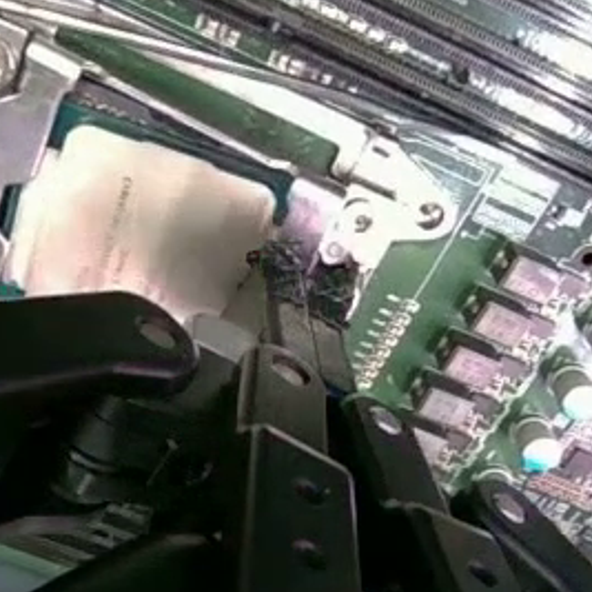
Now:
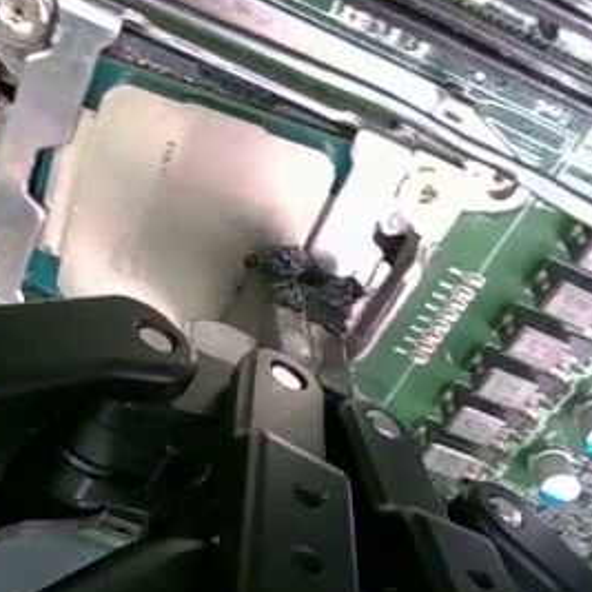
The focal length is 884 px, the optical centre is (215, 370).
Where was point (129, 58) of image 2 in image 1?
[89, 103]
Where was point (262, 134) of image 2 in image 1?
[211, 170]
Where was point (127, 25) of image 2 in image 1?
[86, 75]
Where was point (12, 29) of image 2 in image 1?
out of view
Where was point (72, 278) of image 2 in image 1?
hidden
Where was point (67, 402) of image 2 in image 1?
on the gripper
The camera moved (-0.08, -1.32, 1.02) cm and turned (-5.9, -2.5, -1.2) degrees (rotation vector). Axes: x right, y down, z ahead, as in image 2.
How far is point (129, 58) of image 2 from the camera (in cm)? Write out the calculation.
Same point in image 1: (89, 103)
Lens distortion: small
Corrected for the turn = (89, 103) rotated by (5.9, 2.5, 1.2) degrees = (131, 0)
Parallax in y = 0 − 58 = -58 px
Pixels from centre = 0 − 370 = -370 px
Depth = (focal length × move down − pixels from centre × move ahead) / parallax = (884 × (-1.32) − (-370) × 1.02) / (-58) = (-1166.88 − (-377.4)) / (-58) = -789.48 / (-58) = 13.6 cm
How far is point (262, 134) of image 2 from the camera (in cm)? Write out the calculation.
Same point in image 1: (211, 170)
Lens distortion: small
Corrected for the turn = (211, 170) rotated by (5.9, 2.5, 1.2) degrees = (255, 72)
Parallax in y = 72 − 134 = -62 px
Pixels from centre = 72 − 370 = -298 px
Depth = (focal length × move down − pixels from centre × move ahead) / parallax = (884 × (-1.32) − (-298) × 1.02) / (-62) = (-1166.88 − (-303.96)) / (-62) = -862.92 / (-62) = 13.9 cm
